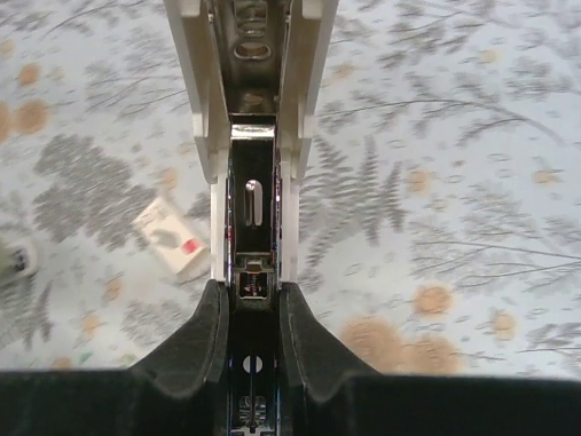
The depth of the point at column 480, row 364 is 11.5 inches.
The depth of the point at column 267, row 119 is 4.9 inches.
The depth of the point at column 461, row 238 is 11.9 inches.
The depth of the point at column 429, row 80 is 12.6 inches.
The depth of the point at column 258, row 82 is 4.6 inches.
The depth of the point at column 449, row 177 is 12.2 inches.
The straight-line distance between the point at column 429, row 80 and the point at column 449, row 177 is 2.7 inches.
